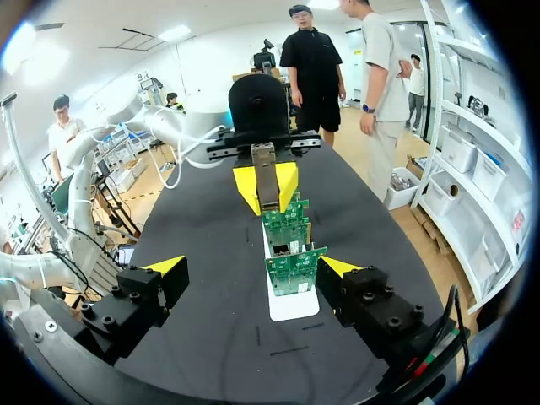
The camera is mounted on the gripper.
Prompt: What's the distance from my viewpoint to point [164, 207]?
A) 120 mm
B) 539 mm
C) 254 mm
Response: B

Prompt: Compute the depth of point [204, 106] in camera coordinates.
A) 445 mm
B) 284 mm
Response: B

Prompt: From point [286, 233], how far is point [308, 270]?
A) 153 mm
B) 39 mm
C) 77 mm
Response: C

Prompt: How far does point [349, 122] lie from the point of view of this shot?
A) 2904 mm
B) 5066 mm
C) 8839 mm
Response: A

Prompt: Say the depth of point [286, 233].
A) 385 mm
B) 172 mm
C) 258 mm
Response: C

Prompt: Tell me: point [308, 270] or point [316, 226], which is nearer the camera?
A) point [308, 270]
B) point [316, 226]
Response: A

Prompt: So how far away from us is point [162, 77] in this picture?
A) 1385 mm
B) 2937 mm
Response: B

